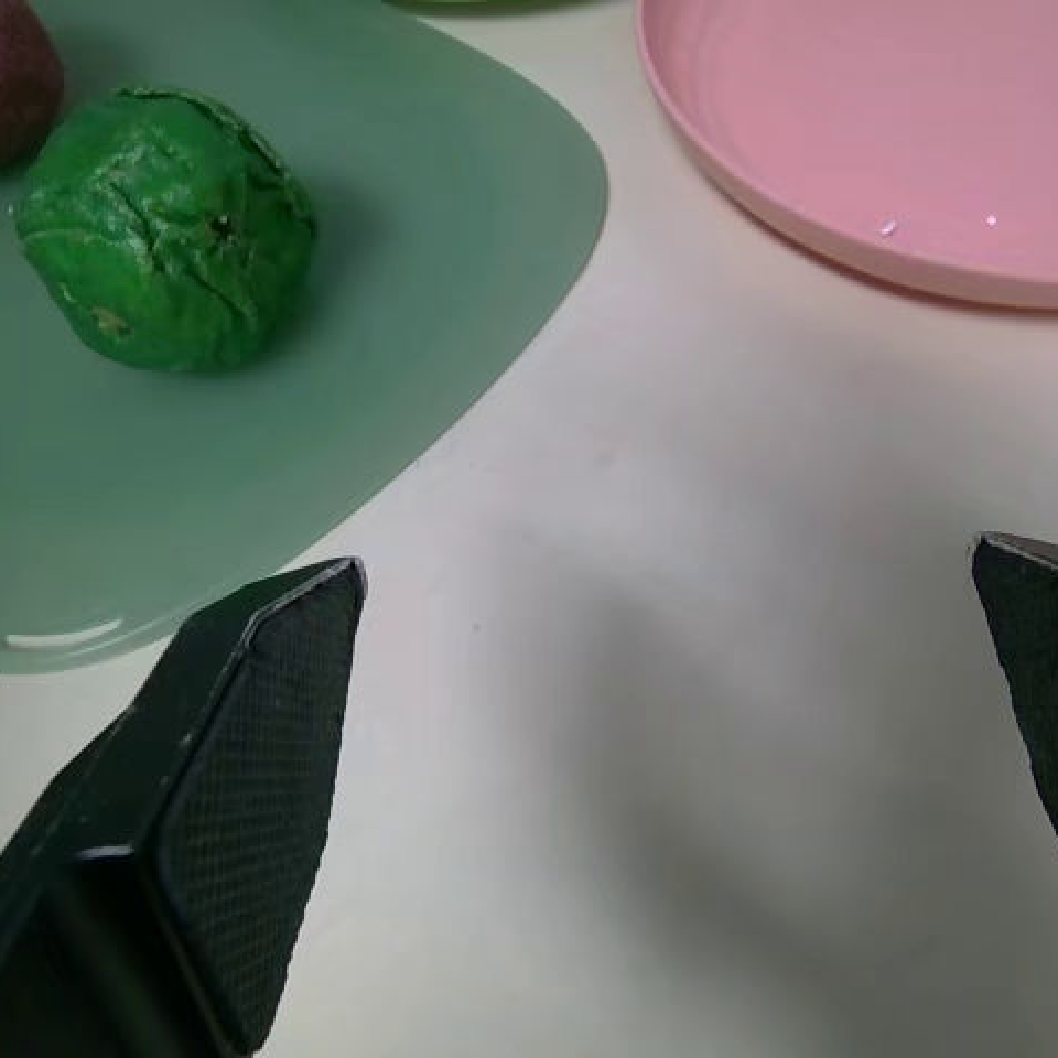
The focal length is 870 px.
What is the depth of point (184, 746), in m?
0.061
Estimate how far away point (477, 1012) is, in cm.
13.8
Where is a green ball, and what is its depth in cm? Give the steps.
Pixel: (164, 221)
Opposite edges: (86, 342), (244, 121)
Span in pixels = √((244 - 86)² + (342 - 121)²) = 272 px
Actual span ≈ 5.5 cm
Depth = focal length × actual span / span in pixels = 870 × 5.5 / 272 = 17.6 cm
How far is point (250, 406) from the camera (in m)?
0.199
